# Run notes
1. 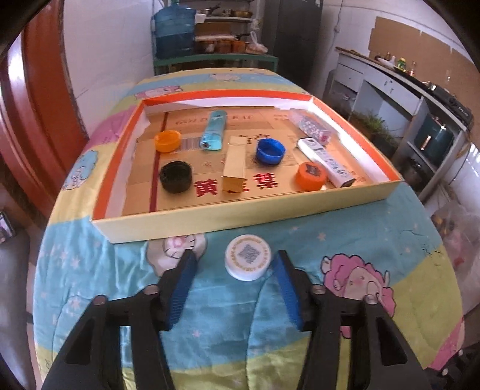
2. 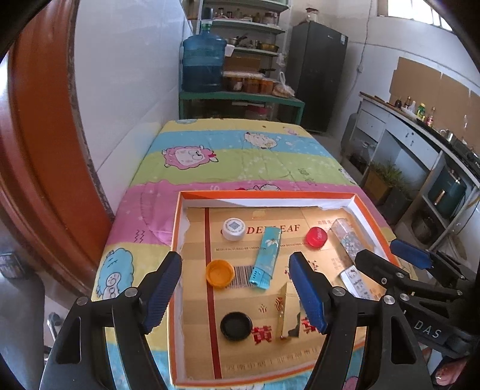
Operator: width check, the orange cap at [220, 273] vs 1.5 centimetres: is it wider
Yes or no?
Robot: yes
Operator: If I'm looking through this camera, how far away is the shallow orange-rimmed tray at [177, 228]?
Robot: 20.8 centimetres
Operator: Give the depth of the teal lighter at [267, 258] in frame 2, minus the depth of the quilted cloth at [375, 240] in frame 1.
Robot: 6.3 centimetres
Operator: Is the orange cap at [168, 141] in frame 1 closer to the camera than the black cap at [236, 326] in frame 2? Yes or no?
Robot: no
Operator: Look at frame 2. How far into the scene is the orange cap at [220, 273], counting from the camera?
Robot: 18.7 centimetres
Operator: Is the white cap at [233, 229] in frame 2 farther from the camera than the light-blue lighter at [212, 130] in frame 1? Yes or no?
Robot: yes
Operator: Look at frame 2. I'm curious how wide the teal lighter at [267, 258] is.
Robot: 2.2 centimetres
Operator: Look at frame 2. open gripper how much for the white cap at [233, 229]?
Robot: 3.0 centimetres
